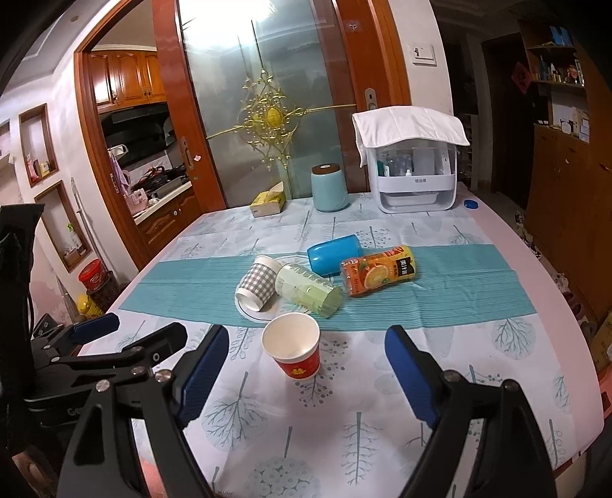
> I'm trying to figure out how much farther back point (x=166, y=235) is than point (x=110, y=201). Any idea?
54.3 cm.
> What's the depth of point (x=187, y=402) in this frame?
6.6 cm.
> What is the distance between the camera and point (x=152, y=122)?
168.1 cm.
> If I'm looking through this camera, how far away is point (x=470, y=249)?
43.6 cm.
